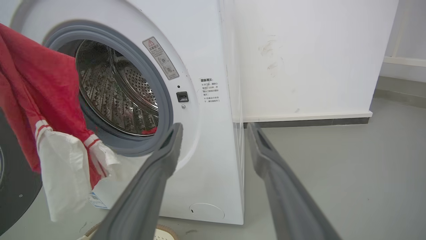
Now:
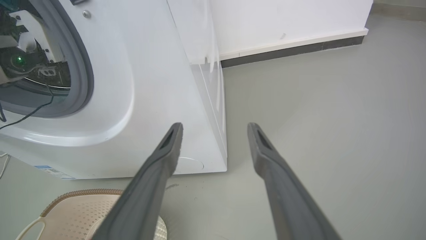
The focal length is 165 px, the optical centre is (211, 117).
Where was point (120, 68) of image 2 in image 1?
[189, 134]
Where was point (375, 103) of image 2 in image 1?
[380, 179]
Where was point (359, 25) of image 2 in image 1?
[364, 108]
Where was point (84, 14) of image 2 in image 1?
[182, 106]
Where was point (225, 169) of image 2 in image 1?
[242, 222]
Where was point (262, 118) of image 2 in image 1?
hidden
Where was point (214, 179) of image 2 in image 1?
[231, 230]
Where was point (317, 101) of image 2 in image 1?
[326, 170]
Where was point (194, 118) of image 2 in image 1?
[228, 173]
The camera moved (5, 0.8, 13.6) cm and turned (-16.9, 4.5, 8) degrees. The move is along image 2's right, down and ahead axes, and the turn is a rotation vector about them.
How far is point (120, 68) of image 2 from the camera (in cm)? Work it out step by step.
In image 1: (189, 134)
Lens distortion: small
Without the rotation = (189, 134) rotated by (16.9, -4.5, -8) degrees = (174, 89)
Parallax in x = 174 - 120 = 54 px
Pixels from centre = 174 - 211 = -37 px
Depth = (focal length × move right - pixels from centre × move ahead) / parallax = (165 × 5 - (-37) × 13.6) / 54 = (825 - (-503.2)) / 54 = 1328.2 / 54 = 24.6 cm
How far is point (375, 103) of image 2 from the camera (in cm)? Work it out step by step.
In image 1: (380, 179)
Lens distortion: too large to triangulate
Depth by eye ≈ 53.1 cm
